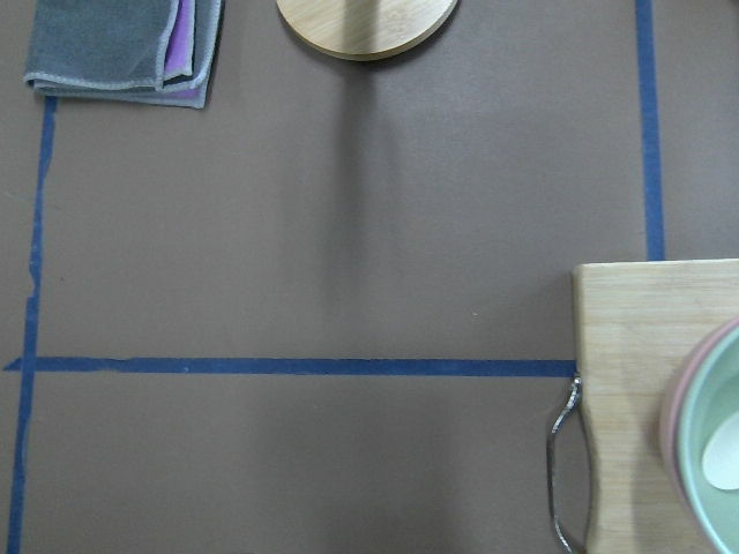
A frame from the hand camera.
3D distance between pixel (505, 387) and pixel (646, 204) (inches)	5.4
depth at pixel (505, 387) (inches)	12.6
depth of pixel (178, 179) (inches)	14.3
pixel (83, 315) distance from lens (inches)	14.2
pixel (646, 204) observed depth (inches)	12.6
